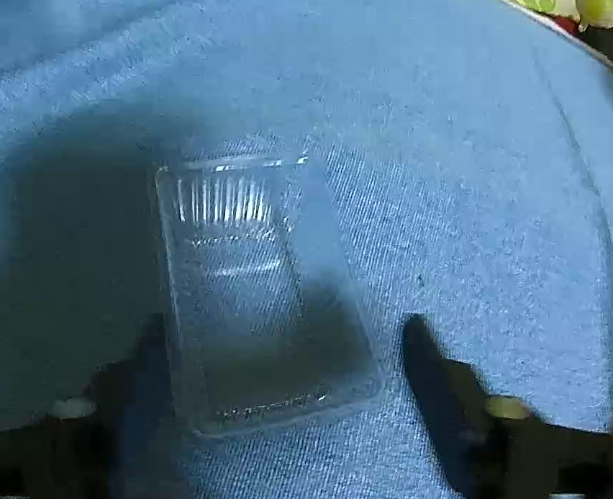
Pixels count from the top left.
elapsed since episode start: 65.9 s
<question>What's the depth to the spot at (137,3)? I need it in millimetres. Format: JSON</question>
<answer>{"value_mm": 214}</answer>
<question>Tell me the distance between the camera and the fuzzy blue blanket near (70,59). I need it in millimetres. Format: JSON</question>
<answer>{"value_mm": 178}</answer>
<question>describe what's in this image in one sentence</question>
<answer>A clear plastic tray lies on a blue cloth between two dark gripper fingers, with part of a colorful item visible in the top right corner.</answer>
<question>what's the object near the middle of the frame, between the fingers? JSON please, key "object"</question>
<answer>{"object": "clear plastic tray"}</answer>
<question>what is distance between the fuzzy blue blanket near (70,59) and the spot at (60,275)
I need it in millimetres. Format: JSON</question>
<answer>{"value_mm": 114}</answer>
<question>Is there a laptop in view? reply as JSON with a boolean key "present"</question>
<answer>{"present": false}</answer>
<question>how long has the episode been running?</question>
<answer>65.9 s</answer>
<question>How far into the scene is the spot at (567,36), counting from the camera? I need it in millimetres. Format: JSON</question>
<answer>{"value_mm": 434}</answer>
